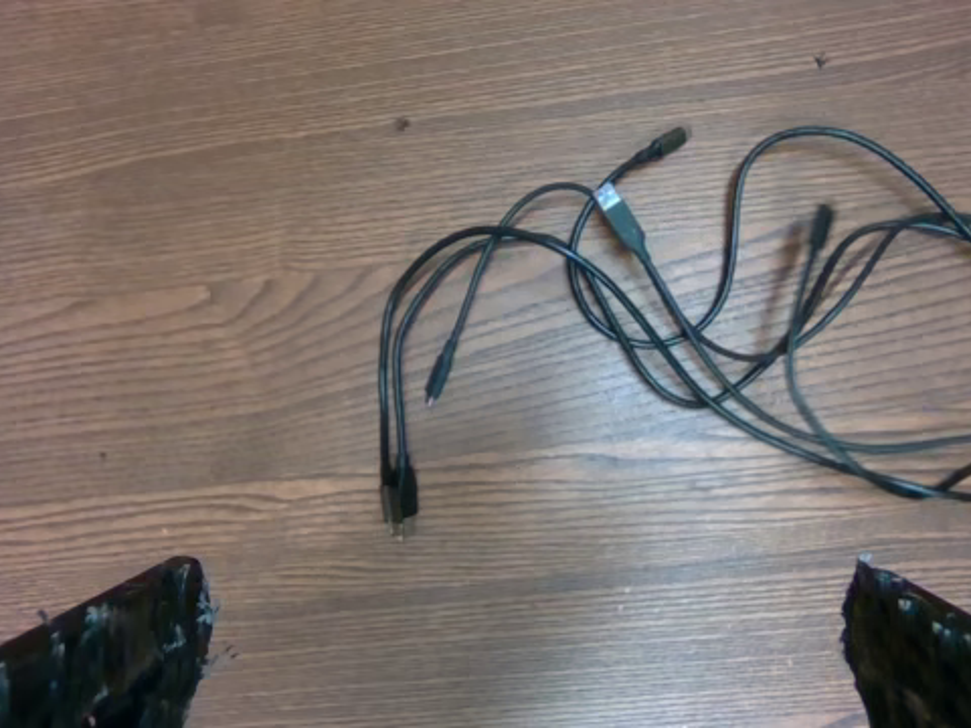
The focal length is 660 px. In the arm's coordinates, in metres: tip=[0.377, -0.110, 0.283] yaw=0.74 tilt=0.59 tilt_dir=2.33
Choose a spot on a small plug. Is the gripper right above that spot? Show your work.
Small plug: pixel (442, 367)
Spot straight below the gripper: (542, 492)
Gap right in the image ≈ -0.061 m
Gap up in the image ≈ 0.073 m
Image right, in the arm's axes = (cos(yaw), sin(yaw)) = (cos(0.74), sin(0.74)) = (0.738, 0.674)
Image up, in the arm's axes = (-sin(yaw), cos(yaw)) = (-0.674, 0.738)
Move = gap right × image right + gap up × image up = -0.061 × (0.738, 0.674) + 0.073 × (-0.674, 0.738) = (-0.094, 0.013) m
New position = tip + move = (0.377, -0.110) + (-0.094, 0.013) = (0.283, -0.097) m
Distance to move = √((-0.094)² + 0.013²) = 0.095 m
Lined up (within 0.02 m)? 0.095 ≥ 0.02, so no
